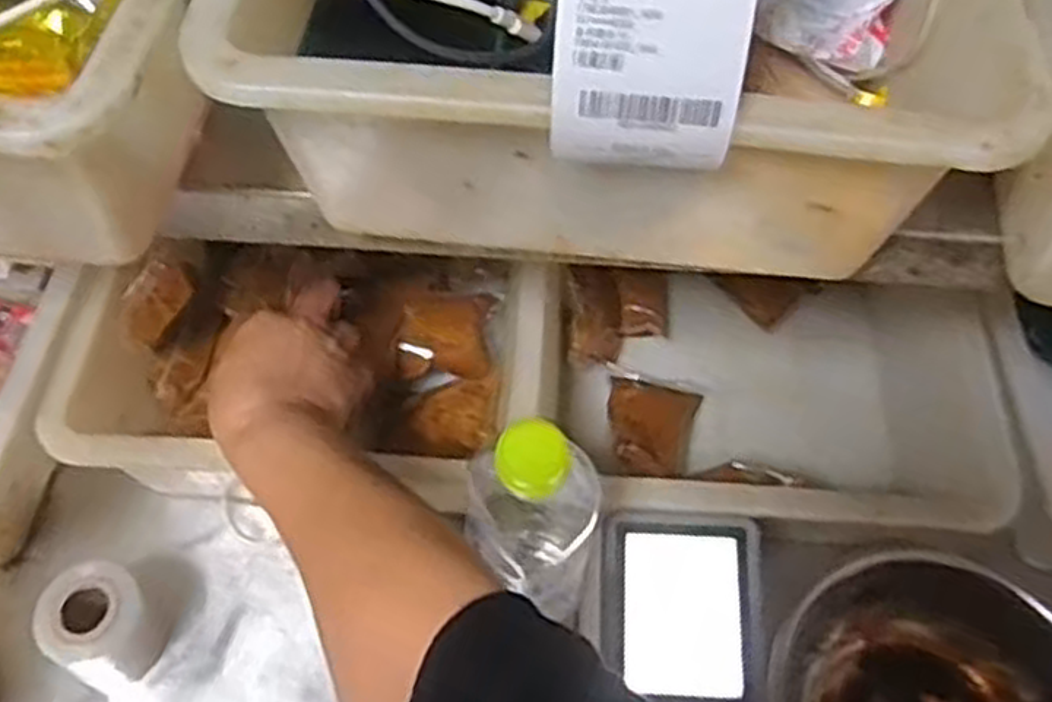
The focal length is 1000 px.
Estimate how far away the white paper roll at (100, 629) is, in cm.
56.7
